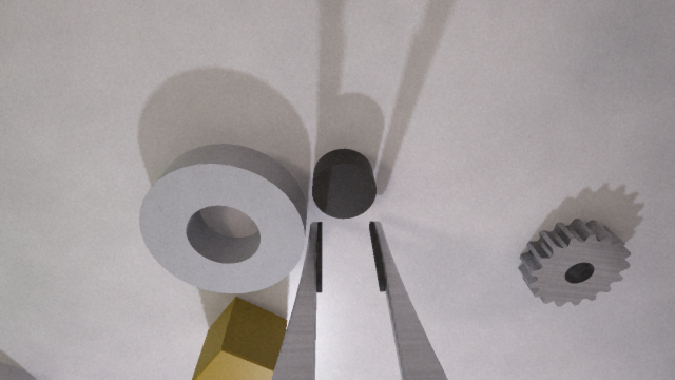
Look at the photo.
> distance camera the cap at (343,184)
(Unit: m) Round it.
It's roughly 0.15 metres from the lens.
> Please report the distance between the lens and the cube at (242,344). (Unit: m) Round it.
About 0.18 metres from the camera.
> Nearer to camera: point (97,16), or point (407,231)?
That would be point (97,16).
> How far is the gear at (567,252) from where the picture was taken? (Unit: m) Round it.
It's 0.18 metres away.
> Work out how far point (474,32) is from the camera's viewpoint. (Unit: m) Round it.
0.14 metres, roughly.
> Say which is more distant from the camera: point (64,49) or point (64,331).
Point (64,331) sits farther back.
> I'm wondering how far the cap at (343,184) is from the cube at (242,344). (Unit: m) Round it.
Around 0.10 metres.
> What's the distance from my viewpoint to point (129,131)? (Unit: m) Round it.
About 0.15 metres.
